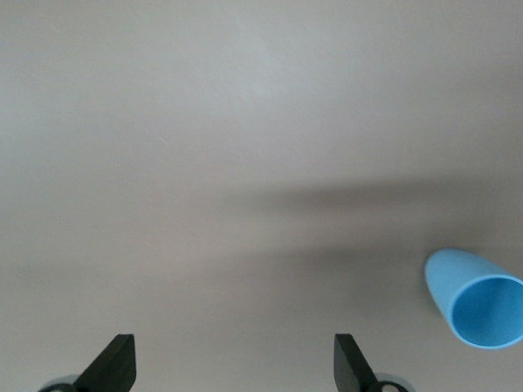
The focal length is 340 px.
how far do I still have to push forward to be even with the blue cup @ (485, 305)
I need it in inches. 7.9 inches in the pointing direction.
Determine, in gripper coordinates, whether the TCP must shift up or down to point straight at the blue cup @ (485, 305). It's down in the gripper's frame.
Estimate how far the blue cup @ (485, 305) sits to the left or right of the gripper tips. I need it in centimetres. It comes to 26.2 centimetres to the right.
